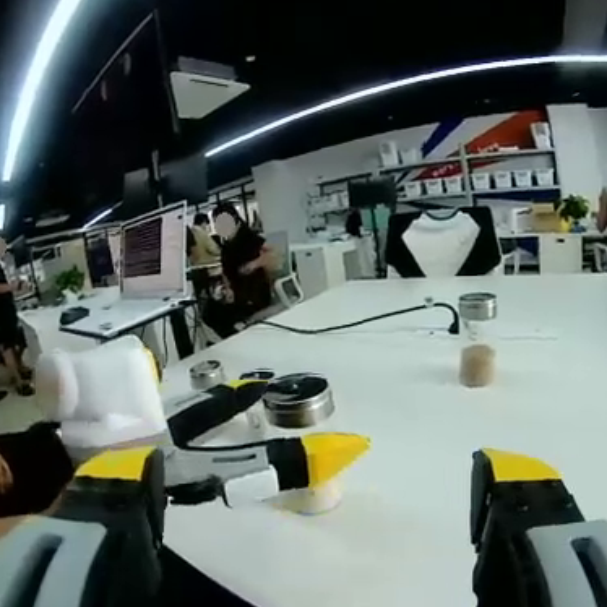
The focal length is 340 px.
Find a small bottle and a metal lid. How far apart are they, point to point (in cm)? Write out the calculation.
Small bottle: pixel (477, 309), depth ≈ 40.9 cm
Metal lid: pixel (297, 400), depth ≈ 24.3 cm
Offset across the image ≈ 23.1 cm
Depth offset = 40.9 - 24.3 = 16.6 cm
Straight-line distance = sqrt(offset across the image^2 + depth offset^2) = sqrt(23.1^2 + 16.6^2) = 28.4 cm
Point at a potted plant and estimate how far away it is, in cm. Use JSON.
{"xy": [572, 208], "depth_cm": 232.2}
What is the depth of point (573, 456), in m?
0.244
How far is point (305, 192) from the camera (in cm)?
584.9
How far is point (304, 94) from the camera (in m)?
3.844
